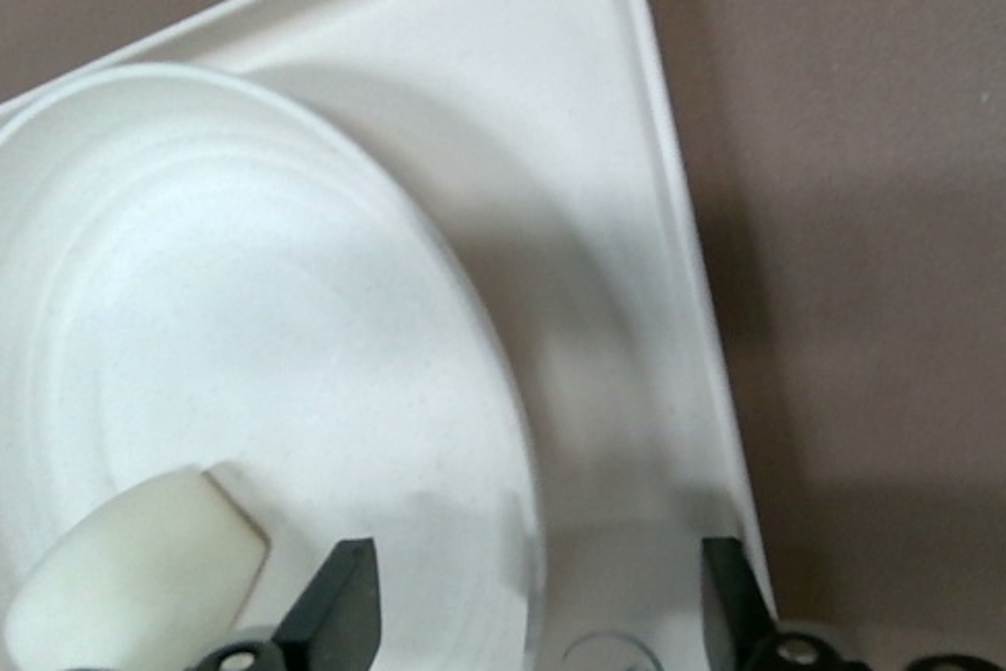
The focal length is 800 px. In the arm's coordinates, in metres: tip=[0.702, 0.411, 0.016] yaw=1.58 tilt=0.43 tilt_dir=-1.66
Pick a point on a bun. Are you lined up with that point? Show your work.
Bun: at (135, 576)
Spot straight below the gripper: (550, 561)
Gap right in the picture ≈ -0.087 m
Gap up in the picture ≈ -0.006 m
Picture right, in the arm's axes = (cos(yaw), sin(yaw)) = (cos(1.58), sin(1.58)) = (-0.009, 1.000)
Picture up, in the arm's axes = (-sin(yaw), cos(yaw)) = (-1.000, -0.009)
Move = gap right · picture right + gap up · picture up = -0.087 · (-0.009, 1.000) + (-0.006) · (-1.000, -0.009) = (0.007, -0.087) m
New position = tip + move = (0.702, 0.411) + (0.007, -0.087) = (0.709, 0.324) m
Distance to move = √(0.007² + (-0.087)²) = 0.087 m
Lined up (within 0.02 m)? 0.087 ≥ 0.02, so no
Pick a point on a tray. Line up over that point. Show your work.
Tray: at (547, 48)
Spot straight below the gripper: (550, 561)
Gap right in the picture ≈ 0.001 m
Gap up in the picture ≈ 0.106 m
Picture right, in the arm's axes = (cos(yaw), sin(yaw)) = (cos(1.58), sin(1.58)) = (-0.009, 1.000)
Picture up, in the arm's axes = (-sin(yaw), cos(yaw)) = (-1.000, -0.009)
Move = gap right · picture right + gap up · picture up = 0.001 · (-0.009, 1.000) + 0.106 · (-1.000, -0.009) = (-0.106, 0.000) m
New position = tip + move = (0.702, 0.411) + (-0.106, 0.000) = (0.596, 0.411) m
Distance to move = √((-0.106)² + 0.000²) = 0.106 m
Already lined up (within 0.02 m)? 0.106 ≥ 0.02, so no
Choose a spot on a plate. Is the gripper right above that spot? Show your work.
Plate: at (216, 317)
Spot straight below the gripper: (550, 561)
Gap right in the picture ≈ -0.088 m
Gap up in the picture ≈ 0.049 m
Picture right, in the arm's axes = (cos(yaw), sin(yaw)) = (cos(1.58), sin(1.58)) = (-0.009, 1.000)
Picture up, in the arm's axes = (-sin(yaw), cos(yaw)) = (-1.000, -0.009)
Move = gap right · picture right + gap up · picture up = -0.088 · (-0.009, 1.000) + 0.049 · (-1.000, -0.009) = (-0.048, -0.088) m
New position = tip + move = (0.702, 0.411) + (-0.048, -0.088) = (0.654, 0.323) m
Distance to move = √((-0.048)² + (-0.088)²) = 0.100 m
Lined up (within 0.02 m)? 0.100 ≥ 0.02, so no
